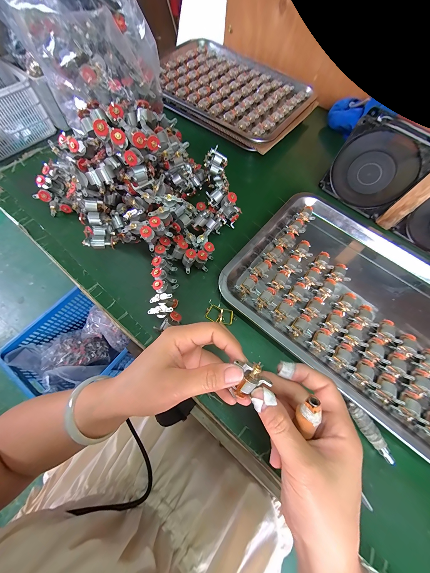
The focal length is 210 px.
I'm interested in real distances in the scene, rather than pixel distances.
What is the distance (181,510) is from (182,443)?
0.103 meters

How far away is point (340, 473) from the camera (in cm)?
13.9

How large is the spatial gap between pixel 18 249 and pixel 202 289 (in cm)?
141.2

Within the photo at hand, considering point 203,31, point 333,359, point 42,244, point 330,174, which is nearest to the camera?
point 333,359

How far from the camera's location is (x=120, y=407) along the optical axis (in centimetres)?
16.9

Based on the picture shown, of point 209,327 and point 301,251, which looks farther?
point 301,251

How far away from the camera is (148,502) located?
277 mm

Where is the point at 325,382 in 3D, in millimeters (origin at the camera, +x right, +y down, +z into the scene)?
(91, 79, 172)

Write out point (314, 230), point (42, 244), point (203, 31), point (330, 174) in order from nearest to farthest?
point (42, 244) < point (330, 174) < point (314, 230) < point (203, 31)

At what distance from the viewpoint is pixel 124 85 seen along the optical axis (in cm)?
25.5

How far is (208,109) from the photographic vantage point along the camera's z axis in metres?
0.423

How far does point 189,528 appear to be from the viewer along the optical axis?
0.278m

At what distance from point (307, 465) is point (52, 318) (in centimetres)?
97.2

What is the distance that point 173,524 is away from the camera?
27.0cm

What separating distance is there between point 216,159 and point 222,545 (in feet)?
1.879

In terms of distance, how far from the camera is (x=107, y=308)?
0.917 feet

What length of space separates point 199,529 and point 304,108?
0.757 m

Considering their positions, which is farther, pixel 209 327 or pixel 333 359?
pixel 333 359

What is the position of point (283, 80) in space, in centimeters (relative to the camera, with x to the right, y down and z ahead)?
(16.0, -47.8, 48.7)

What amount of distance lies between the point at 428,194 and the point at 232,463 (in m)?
0.565

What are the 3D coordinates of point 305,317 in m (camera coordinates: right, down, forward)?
(0.122, 0.043, 0.282)

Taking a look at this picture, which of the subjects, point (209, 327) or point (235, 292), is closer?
point (209, 327)

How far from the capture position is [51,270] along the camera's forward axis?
110.1cm
